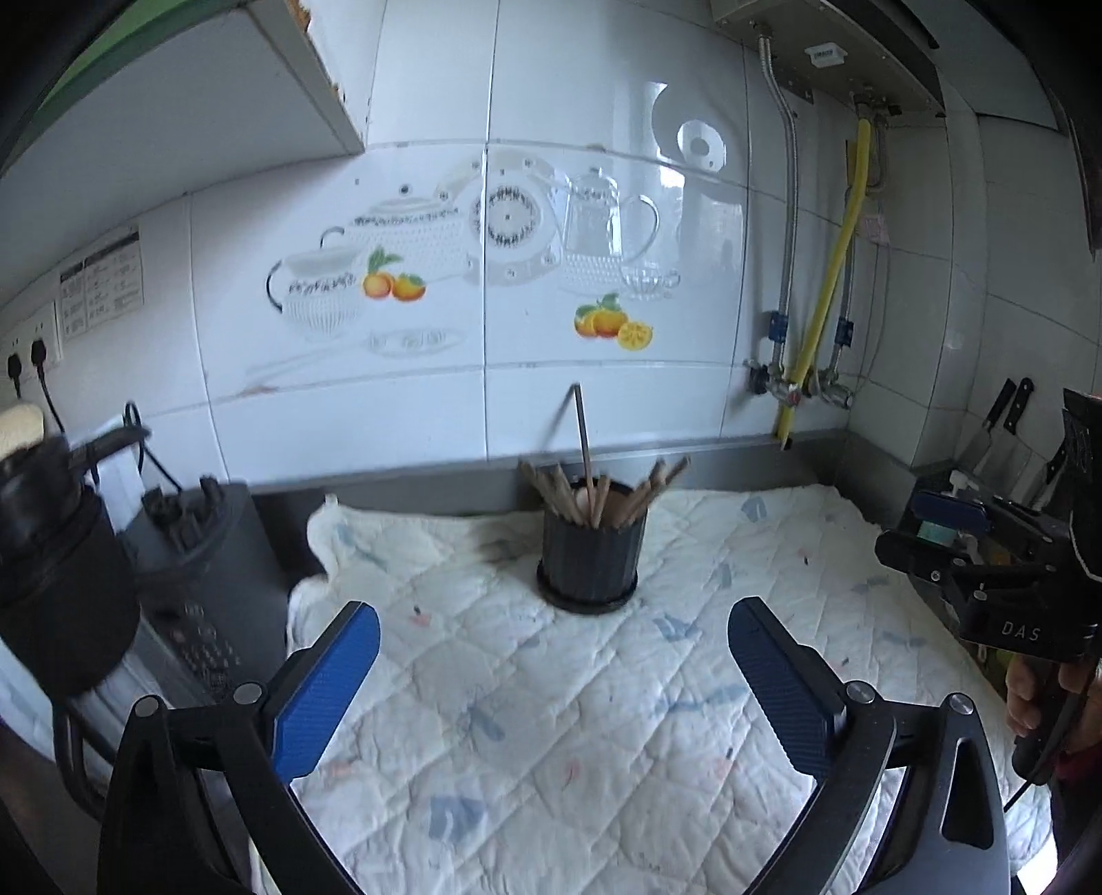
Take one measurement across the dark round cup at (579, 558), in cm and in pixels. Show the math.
True span ≈ 9.8 cm
Edges: (542, 554), (636, 566)
Apparent span = sqrt((636 - 542)^2 + (566 - 554)^2) = 95 px
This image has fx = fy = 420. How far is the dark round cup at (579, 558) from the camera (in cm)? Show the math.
Distance from the camera = focal length * true span / apparent span = 420 * 9.8 / 95 = 43.3 cm
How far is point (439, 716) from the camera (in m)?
0.312
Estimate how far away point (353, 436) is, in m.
0.438
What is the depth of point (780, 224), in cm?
44.5
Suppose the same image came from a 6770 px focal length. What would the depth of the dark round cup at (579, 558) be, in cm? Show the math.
Distance from the camera = focal length * true span / apparent span = 6770 * 9.8 / 95 = 698.4 cm
